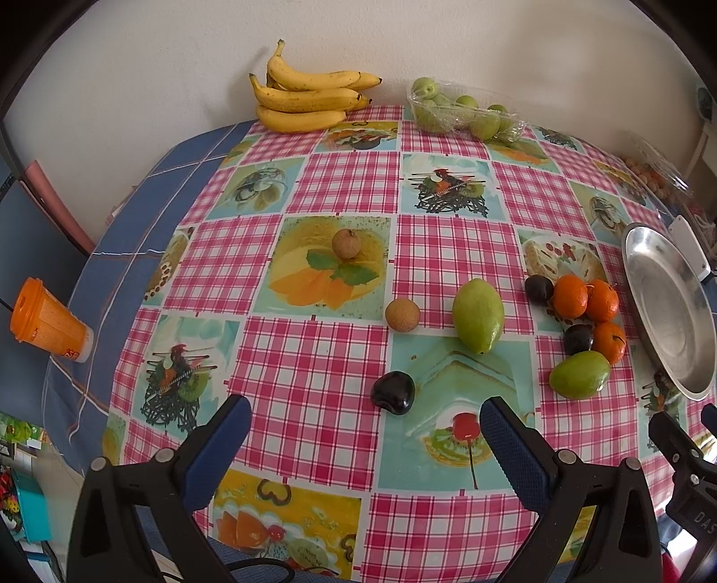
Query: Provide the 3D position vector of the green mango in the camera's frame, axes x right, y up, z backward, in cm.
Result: (7.6, 0.0, -17.2)
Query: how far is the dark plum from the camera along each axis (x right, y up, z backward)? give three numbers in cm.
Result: (1.9, -4.8, -16.6)
